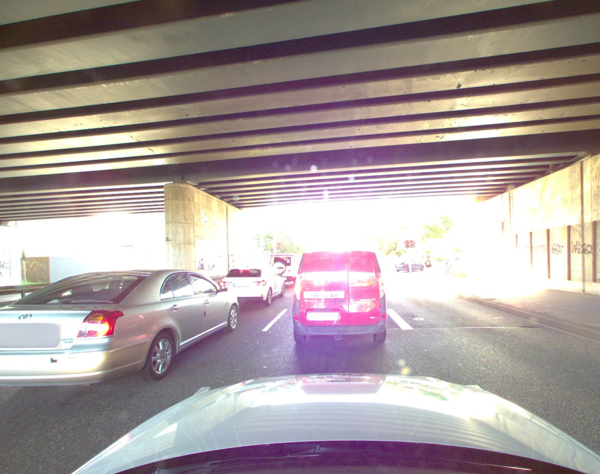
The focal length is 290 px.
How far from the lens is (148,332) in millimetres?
3807

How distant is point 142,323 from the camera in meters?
3.77

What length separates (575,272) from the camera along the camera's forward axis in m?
9.32

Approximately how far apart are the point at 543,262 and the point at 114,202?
22.4 meters

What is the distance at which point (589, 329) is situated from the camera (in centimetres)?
492

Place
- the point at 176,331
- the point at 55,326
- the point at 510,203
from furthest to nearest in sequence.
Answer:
the point at 510,203 → the point at 176,331 → the point at 55,326

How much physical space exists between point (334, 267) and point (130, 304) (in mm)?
3013

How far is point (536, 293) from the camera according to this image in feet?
31.2

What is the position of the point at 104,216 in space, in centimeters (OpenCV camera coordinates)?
(-1433, -139, 2409)

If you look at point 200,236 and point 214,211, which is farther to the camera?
point 214,211

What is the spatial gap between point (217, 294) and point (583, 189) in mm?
12184

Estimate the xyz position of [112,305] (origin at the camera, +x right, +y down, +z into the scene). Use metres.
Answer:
(-2.12, 0.79, 3.62)

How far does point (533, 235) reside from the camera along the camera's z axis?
11690mm

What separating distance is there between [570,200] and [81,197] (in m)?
23.6

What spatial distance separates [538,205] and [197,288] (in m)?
13.6

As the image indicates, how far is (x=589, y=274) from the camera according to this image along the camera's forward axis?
28.9ft

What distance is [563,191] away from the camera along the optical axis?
10.0 meters

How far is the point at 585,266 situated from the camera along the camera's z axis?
29.4 ft

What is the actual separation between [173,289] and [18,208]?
22.0 m

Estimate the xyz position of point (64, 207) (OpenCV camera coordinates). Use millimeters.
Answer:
(-14910, -1722, 21214)

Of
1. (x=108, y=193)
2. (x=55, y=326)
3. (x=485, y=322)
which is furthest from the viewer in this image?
(x=108, y=193)

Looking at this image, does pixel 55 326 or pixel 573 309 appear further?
pixel 573 309

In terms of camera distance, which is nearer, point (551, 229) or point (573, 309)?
point (573, 309)
